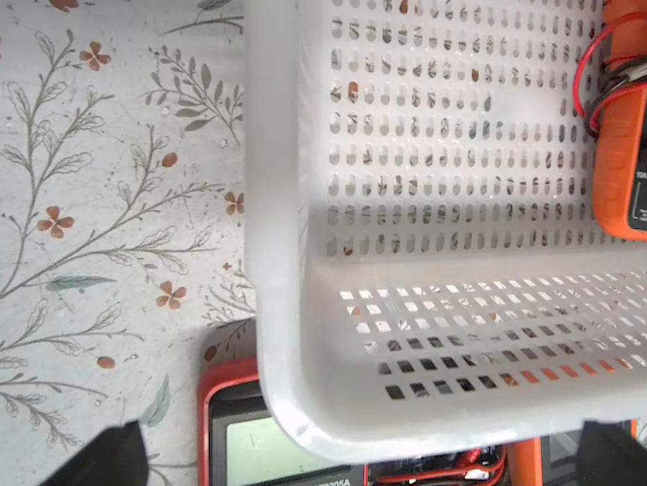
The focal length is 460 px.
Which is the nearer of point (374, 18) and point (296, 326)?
point (296, 326)

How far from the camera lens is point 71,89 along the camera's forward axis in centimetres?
22.0

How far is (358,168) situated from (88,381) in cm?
17.0

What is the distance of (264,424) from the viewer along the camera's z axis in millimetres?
241

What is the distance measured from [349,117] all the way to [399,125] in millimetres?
32

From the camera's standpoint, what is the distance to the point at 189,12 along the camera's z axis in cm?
22.5

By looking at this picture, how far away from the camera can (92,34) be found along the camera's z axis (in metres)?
0.22

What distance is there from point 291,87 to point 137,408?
0.19 metres

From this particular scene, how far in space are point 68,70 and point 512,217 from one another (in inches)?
10.15

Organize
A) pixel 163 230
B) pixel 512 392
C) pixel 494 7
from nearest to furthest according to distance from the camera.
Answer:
pixel 512 392 → pixel 163 230 → pixel 494 7

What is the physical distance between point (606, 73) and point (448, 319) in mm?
182

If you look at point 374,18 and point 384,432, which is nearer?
point 384,432

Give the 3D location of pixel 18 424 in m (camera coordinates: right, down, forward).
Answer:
(-0.143, 0.079, 0.243)

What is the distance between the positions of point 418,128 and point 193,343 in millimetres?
166

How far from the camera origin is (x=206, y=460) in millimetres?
240

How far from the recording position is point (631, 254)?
1.019 feet

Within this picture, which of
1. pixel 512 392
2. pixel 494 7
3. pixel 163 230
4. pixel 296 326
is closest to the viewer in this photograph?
pixel 296 326

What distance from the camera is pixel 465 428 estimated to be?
0.18 m

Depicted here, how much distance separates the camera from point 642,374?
0.20 m

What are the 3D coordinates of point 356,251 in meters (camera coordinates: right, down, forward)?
(0.020, 0.003, 0.270)

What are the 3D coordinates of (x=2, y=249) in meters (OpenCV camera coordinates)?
(-0.147, 0.001, 0.227)

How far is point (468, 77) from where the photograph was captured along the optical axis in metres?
0.27

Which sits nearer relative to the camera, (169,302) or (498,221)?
(169,302)
